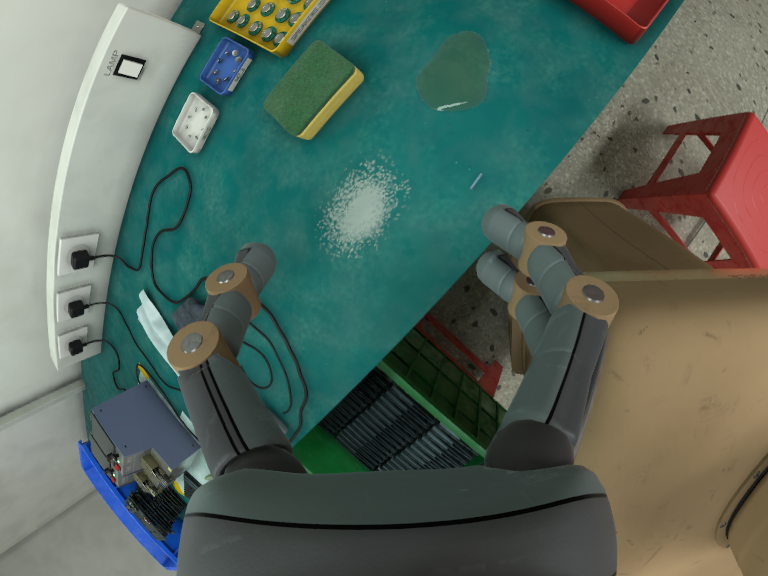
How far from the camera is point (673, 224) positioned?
2.547 ft

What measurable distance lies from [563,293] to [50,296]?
0.77m

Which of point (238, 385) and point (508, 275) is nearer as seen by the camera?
point (238, 385)

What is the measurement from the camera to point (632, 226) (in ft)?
1.56

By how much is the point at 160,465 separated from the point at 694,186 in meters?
1.24

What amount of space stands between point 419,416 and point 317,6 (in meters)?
0.82

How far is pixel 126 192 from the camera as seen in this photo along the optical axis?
0.44 meters

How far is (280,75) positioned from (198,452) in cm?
68.4

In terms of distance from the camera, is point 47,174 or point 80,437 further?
point 80,437

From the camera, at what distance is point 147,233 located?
0.45 meters

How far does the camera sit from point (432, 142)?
0.29 m

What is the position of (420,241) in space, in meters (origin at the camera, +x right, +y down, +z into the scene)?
(0.035, -0.045, 0.316)

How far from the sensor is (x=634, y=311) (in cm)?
11.7

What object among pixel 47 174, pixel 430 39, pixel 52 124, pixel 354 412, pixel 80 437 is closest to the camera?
pixel 430 39

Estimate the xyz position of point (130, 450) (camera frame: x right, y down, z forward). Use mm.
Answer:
(-458, 294, 420)

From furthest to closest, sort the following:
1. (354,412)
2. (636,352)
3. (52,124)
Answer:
(354,412) → (52,124) → (636,352)

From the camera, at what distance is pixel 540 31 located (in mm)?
228

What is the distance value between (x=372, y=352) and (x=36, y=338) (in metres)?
0.93

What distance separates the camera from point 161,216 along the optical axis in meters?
0.43

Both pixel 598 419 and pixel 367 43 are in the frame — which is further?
pixel 367 43

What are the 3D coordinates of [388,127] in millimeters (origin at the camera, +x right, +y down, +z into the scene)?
(4, -159, 300)

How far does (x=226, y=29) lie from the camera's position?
33.0 centimetres

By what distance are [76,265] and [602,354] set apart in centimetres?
67.7
